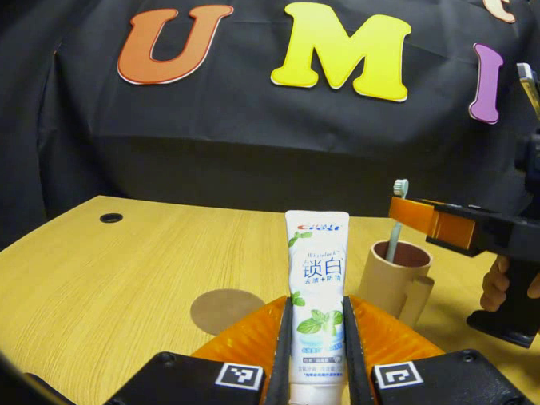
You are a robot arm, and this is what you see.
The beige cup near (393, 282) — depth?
8.1 in.
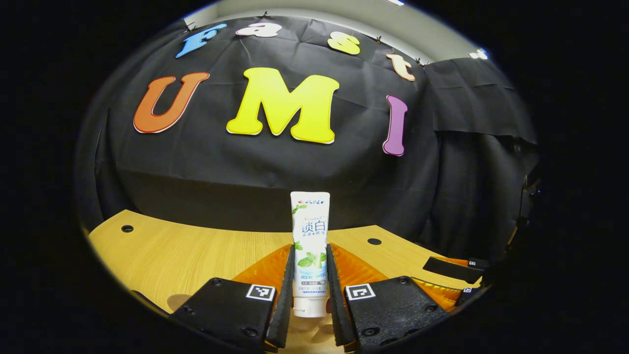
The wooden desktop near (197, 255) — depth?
9.9 in.
